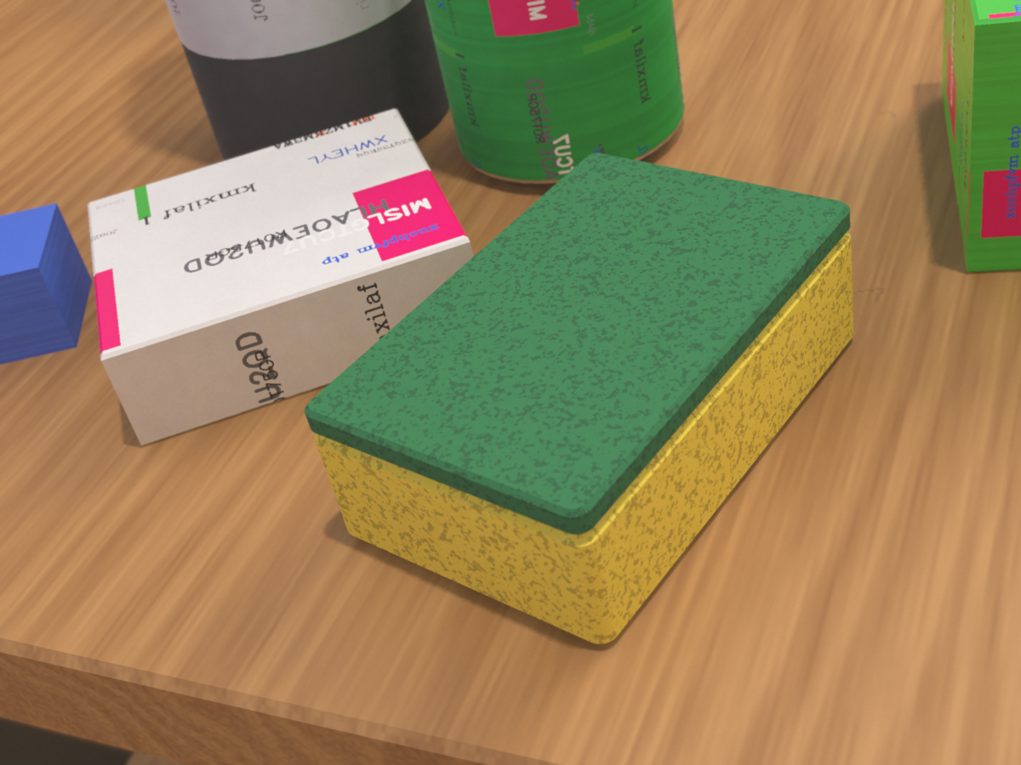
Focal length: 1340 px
1. What depth does the camera see the box located at (265, 271) at?
31.1 cm
2. The sponge located at (590, 386) is how far from the camera?
24.4 cm
3. I'd like the distance from the camera to the surface at (607, 518).
22.7 cm
4. Does the surface at (584, 408) appear deeper in the image than the surface at (258, 446)?
nope
5. Which is nearer in depth, the surface at (380, 126) or the surface at (198, 155)?
the surface at (380, 126)
